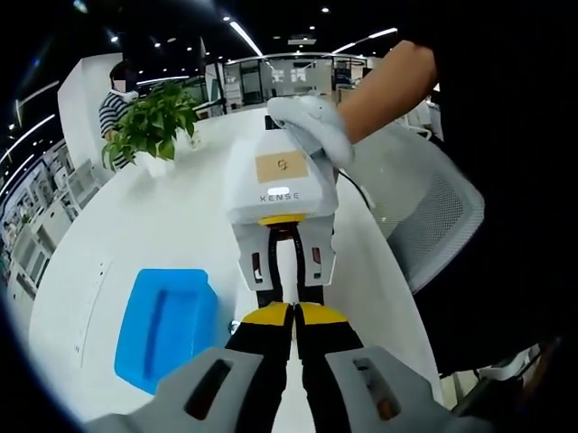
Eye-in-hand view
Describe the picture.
In an office, a gloved hand holds a white gripper device over a white table with a tray and a plant on it.
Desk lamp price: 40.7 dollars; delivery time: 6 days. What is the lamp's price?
40.7 dollars
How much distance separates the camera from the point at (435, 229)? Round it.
22 centimetres
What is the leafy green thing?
It is a potted plant.
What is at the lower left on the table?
It is a blue plastic tray.
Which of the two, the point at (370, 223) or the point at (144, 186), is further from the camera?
The point at (144, 186)
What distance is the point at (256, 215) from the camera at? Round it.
9 centimetres
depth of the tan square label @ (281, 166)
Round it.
9 centimetres
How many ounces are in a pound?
16 ounces
